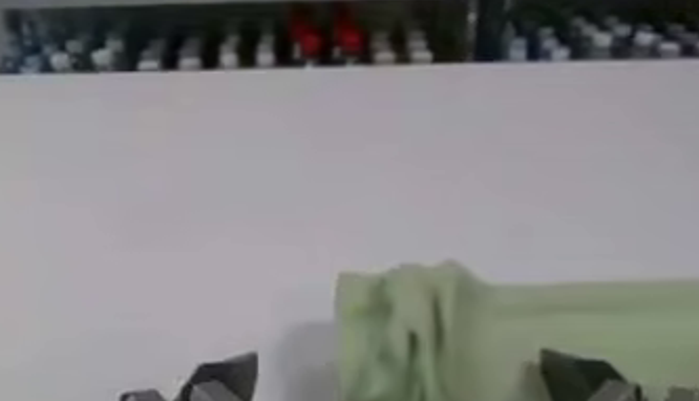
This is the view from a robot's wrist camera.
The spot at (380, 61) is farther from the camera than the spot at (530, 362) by 1008 millimeters.
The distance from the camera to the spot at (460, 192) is 386 millimeters.
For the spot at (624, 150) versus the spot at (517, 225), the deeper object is the spot at (624, 150).
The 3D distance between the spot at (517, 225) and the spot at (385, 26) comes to 1133 millimeters.
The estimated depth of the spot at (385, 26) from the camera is 1426 millimeters.
